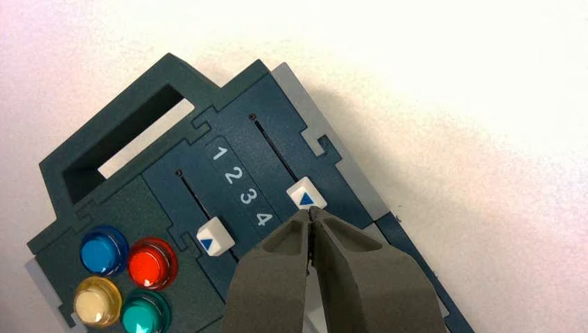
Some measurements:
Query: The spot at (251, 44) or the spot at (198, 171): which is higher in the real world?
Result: spot at (198, 171)
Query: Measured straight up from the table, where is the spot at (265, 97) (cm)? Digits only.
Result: 8.7
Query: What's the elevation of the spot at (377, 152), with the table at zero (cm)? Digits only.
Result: 0.0
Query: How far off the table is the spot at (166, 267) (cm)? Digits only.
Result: 9.3
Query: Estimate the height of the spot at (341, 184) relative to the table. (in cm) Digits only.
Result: 8.7
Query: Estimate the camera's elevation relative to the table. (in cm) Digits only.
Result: 25.0
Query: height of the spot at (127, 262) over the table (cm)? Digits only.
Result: 9.5
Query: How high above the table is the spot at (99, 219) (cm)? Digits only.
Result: 8.9
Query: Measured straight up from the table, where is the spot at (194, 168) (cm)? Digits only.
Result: 8.8
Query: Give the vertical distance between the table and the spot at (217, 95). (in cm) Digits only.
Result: 8.7
